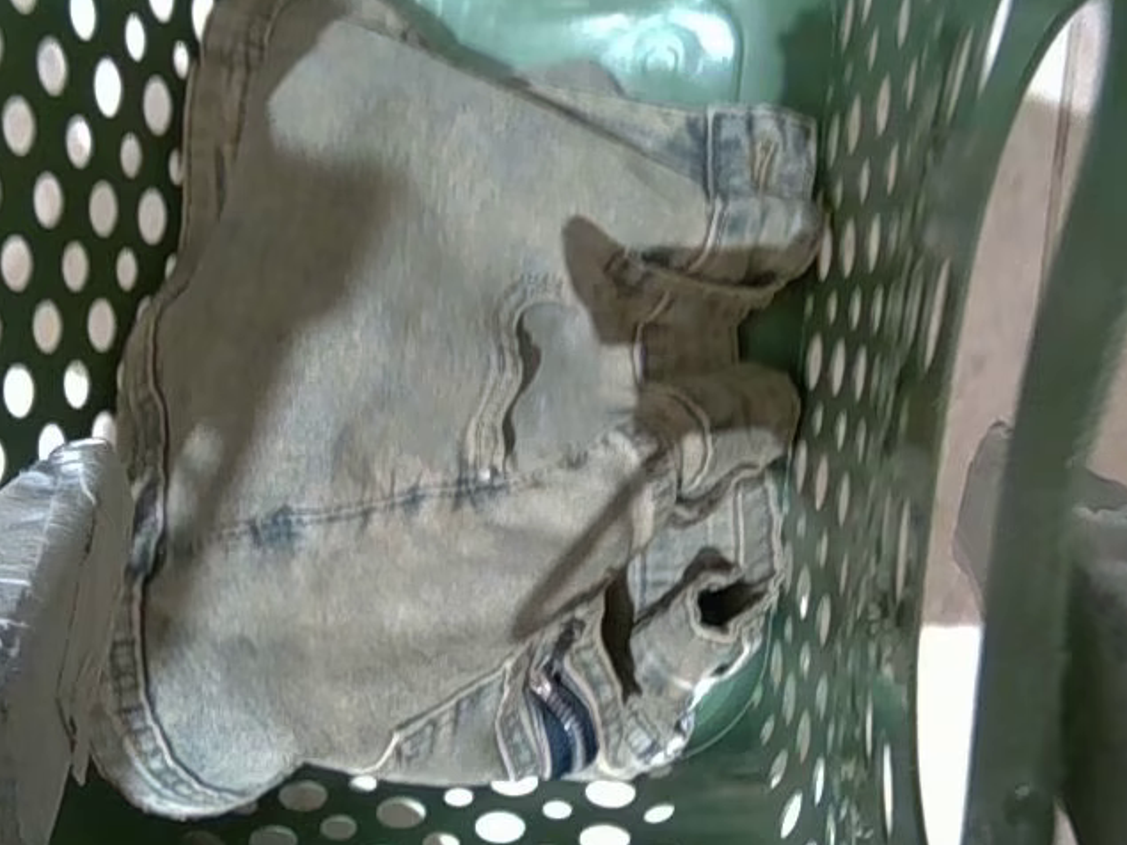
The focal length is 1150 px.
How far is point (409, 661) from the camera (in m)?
0.348
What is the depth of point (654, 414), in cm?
38.0
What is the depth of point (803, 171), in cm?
37.8
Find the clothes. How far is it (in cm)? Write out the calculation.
Location: (430, 460)
Edges: (418, 784), (498, 68)
Size in the image = √((498 − 418)² + (784 − 68)²) = 720 px
Physical size ≈ 23.2 cm
Depth = focal length × physical size ÷ size in the image = 1150 × 23.2 ÷ 720 = 37.1 cm
